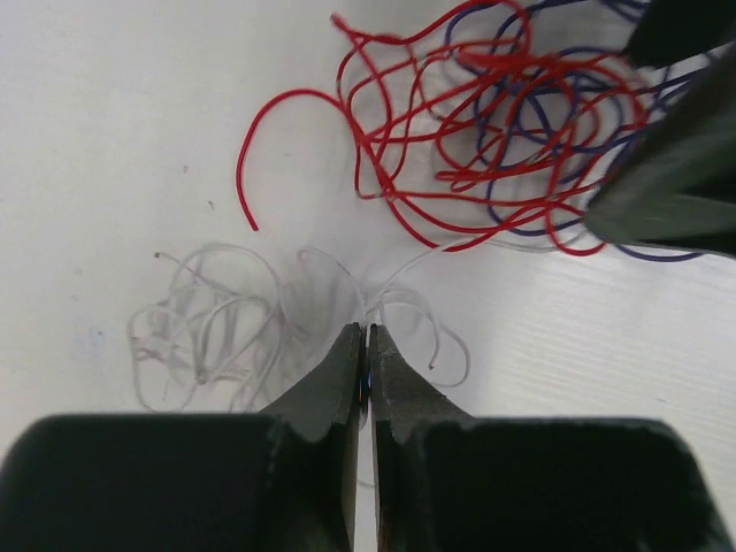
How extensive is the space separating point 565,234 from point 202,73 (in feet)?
0.470

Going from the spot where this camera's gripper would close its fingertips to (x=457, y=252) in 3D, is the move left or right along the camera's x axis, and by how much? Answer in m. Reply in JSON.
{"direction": "right", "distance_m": 0.034}

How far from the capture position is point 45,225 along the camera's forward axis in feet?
0.599

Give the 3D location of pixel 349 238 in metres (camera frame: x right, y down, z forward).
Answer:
(-0.008, -0.017, 0.170)

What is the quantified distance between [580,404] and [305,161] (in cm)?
14.0

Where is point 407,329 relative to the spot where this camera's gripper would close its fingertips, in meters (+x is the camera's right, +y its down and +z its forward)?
(0.016, 0.001, 0.025)

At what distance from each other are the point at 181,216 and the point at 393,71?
0.317ft

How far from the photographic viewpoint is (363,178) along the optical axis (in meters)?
0.164

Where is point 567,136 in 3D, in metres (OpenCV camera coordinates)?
(0.067, -0.050, 0.153)

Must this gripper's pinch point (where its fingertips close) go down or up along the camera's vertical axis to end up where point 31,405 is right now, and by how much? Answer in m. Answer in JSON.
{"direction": "down", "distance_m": 0.038}

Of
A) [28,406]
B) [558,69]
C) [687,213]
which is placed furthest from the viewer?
[28,406]

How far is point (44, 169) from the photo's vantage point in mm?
178

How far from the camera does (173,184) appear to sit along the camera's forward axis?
6.80 inches

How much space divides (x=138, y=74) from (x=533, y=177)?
0.488 ft

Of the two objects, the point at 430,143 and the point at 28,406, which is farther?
the point at 28,406

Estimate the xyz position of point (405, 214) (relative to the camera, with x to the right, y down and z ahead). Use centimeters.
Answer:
(1.3, -2.5, 16.5)

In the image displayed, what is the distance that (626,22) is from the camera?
0.475 feet

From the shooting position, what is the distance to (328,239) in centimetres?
17.1

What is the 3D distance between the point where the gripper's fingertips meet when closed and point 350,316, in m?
0.028

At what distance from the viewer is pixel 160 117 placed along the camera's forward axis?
168mm

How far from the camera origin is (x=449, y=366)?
0.176 metres

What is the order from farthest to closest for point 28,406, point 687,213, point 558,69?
point 28,406 > point 558,69 > point 687,213

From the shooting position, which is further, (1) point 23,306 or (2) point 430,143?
(1) point 23,306

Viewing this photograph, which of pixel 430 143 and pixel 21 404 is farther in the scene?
pixel 21 404

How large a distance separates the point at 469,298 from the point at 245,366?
0.310 feet

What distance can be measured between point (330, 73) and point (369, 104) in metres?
0.017

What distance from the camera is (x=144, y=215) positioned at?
0.580 feet
